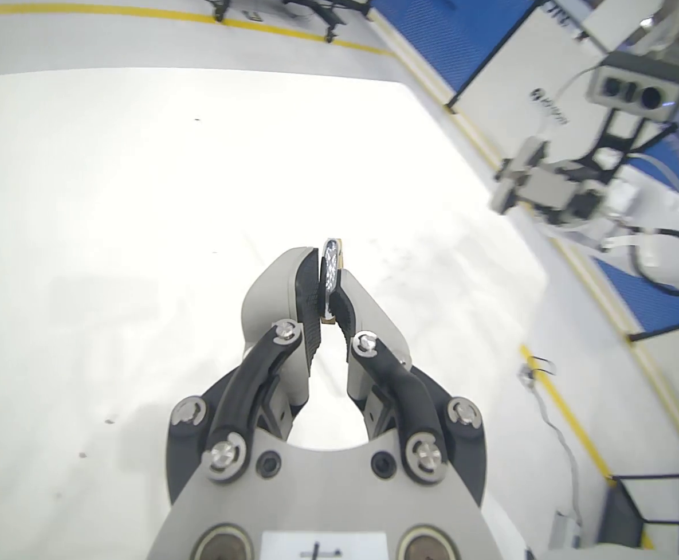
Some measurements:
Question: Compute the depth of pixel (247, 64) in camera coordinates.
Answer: ~1.53 meters

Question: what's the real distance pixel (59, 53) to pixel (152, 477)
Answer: ~1.77 meters

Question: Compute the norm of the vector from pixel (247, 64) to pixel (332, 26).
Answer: ~1.08 meters

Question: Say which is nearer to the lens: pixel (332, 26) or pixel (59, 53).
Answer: pixel (59, 53)

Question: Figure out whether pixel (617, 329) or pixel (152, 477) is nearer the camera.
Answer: pixel (152, 477)

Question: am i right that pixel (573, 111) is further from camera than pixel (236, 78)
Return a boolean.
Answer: true

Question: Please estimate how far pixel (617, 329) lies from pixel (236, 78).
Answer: ~3.70 meters

